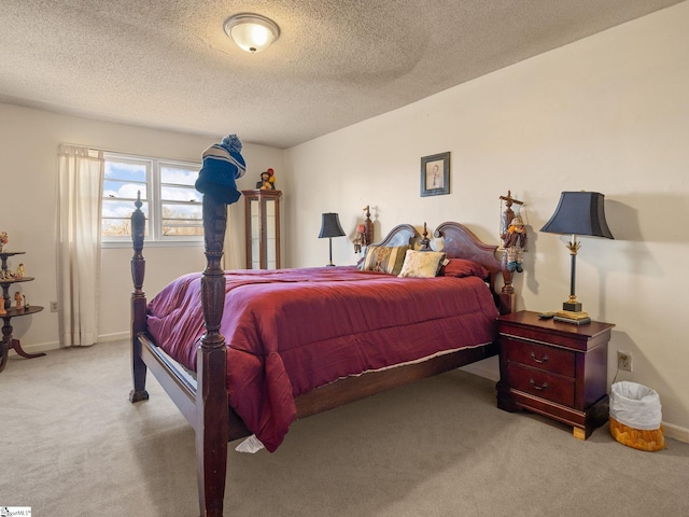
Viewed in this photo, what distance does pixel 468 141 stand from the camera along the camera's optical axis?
130 inches

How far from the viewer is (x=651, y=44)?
7.50 feet

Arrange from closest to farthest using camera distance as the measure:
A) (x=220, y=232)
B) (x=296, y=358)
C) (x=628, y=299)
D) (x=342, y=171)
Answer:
1. (x=220, y=232)
2. (x=296, y=358)
3. (x=628, y=299)
4. (x=342, y=171)

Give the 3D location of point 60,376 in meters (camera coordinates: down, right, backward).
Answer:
(0.99, -2.38, -3.17)

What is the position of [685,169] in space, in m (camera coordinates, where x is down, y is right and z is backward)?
(-0.51, 1.96, -2.18)

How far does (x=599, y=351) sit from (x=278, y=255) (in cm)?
398

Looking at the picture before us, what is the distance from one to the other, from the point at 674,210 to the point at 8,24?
4.19 meters

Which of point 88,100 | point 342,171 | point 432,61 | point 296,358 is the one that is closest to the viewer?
point 296,358

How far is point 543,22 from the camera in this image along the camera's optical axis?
93.5 inches

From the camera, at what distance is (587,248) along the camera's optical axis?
8.43 ft

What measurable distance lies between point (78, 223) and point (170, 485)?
3.43 metres

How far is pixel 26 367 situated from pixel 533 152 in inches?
185

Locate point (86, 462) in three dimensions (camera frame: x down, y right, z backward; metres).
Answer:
(1.04, -1.31, -1.92)

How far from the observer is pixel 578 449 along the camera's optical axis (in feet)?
6.66

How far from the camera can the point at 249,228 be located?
527cm

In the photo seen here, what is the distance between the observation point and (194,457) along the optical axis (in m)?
1.97

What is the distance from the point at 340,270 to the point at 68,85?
9.39 ft

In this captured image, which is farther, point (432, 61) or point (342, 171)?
point (342, 171)

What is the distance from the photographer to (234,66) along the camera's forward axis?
9.55ft

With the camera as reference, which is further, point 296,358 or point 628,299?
point 628,299

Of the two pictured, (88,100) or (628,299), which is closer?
(628,299)

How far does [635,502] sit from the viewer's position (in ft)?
5.31

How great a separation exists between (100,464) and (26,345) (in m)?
2.86
